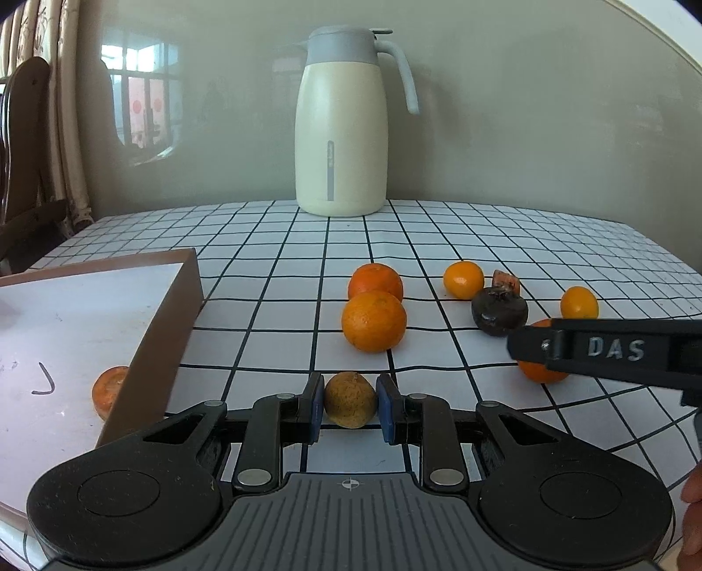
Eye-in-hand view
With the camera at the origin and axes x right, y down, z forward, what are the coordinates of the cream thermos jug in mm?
-11, -247, 357

